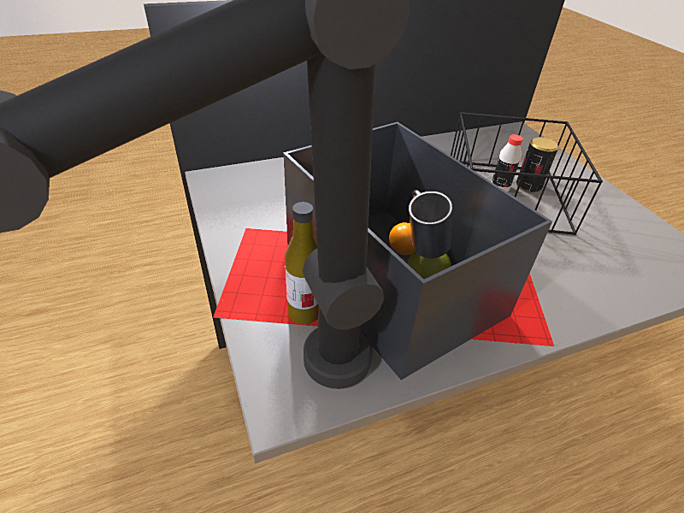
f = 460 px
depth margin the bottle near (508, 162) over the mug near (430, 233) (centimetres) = 36.0
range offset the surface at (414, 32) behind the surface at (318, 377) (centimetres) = 43.6
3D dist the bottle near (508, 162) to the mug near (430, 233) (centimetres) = 48.1
